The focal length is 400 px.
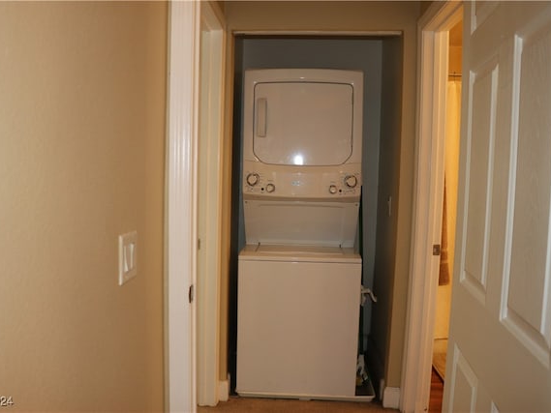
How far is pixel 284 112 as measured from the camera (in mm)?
2238

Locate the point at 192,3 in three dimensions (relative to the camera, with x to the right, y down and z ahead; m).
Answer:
(-0.23, -0.55, 1.07)

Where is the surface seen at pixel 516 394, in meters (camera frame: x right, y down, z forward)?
(0.47, 0.36, 0.78)

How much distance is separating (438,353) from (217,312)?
1779mm

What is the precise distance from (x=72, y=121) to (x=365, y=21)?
179 centimetres

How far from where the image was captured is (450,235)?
2854 mm

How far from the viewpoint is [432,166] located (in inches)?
76.7

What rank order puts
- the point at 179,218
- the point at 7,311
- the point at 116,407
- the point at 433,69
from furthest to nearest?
the point at 433,69 > the point at 179,218 > the point at 116,407 > the point at 7,311

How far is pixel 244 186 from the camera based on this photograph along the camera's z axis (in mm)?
2257

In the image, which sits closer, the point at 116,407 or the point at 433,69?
the point at 116,407

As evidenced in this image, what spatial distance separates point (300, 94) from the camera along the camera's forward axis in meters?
2.23

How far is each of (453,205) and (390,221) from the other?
0.83 m

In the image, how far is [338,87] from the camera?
224 centimetres

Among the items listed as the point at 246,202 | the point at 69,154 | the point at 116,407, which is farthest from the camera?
the point at 246,202

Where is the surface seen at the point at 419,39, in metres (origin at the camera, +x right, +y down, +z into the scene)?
(0.70, -0.82, 1.97)

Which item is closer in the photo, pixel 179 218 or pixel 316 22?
pixel 179 218

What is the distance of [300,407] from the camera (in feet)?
7.22

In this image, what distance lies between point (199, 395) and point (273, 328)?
532 millimetres

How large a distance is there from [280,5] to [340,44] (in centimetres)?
88

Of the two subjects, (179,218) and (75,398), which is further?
(179,218)

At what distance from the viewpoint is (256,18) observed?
2.07 metres

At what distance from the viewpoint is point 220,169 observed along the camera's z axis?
203 cm

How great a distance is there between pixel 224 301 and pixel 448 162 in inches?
71.4
